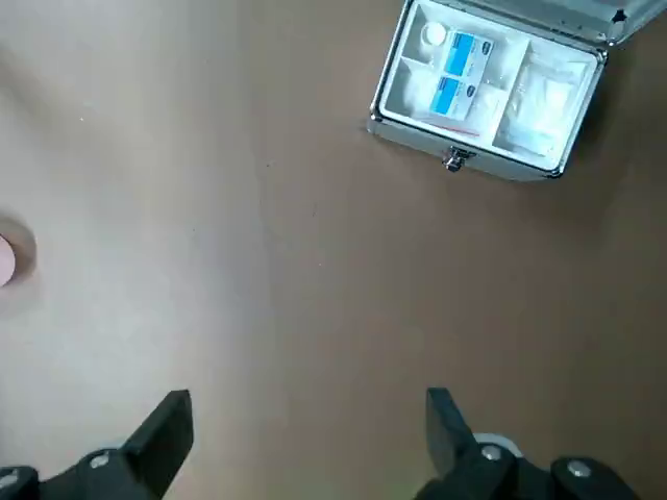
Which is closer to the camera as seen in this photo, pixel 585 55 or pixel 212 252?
pixel 585 55

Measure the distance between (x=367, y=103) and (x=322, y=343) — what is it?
37.7cm

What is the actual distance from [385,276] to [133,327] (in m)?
0.419

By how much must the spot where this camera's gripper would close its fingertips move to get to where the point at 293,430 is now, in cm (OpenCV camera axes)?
(-6.0, 24.4, 51.4)

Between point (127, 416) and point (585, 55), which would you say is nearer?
point (585, 55)

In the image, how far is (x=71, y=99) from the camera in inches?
24.41

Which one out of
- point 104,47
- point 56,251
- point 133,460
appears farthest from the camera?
point 56,251

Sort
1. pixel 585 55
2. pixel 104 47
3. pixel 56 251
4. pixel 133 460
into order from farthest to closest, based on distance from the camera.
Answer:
1. pixel 56 251
2. pixel 104 47
3. pixel 585 55
4. pixel 133 460

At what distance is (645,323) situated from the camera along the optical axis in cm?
62.1

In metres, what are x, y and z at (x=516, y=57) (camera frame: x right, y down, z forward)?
(0.219, -0.234, 0.483)

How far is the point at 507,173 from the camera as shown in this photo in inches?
22.07

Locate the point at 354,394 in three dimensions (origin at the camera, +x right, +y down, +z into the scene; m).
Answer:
(0.033, 0.232, 0.657)

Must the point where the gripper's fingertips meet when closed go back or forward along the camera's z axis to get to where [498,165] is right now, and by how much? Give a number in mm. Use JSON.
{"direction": "forward", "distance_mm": 373}

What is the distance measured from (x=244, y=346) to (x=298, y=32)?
49.1 centimetres

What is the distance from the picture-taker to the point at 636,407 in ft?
2.092

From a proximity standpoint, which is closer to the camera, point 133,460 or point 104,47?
point 133,460

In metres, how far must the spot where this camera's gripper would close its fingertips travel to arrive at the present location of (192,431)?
0.045

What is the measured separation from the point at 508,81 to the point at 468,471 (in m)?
0.510

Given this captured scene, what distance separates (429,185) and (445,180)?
2.4cm

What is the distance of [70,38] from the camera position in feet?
1.997

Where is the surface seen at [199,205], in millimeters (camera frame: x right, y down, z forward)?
(-212, -72, 631)

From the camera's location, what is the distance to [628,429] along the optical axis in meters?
0.643

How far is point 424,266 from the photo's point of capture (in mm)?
626

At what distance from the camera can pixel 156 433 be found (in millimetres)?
111

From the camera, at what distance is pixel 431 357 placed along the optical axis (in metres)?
0.644

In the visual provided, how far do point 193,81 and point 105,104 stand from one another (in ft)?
0.469

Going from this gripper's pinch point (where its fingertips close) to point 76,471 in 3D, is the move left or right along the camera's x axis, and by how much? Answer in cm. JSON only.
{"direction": "left", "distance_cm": 5.2}
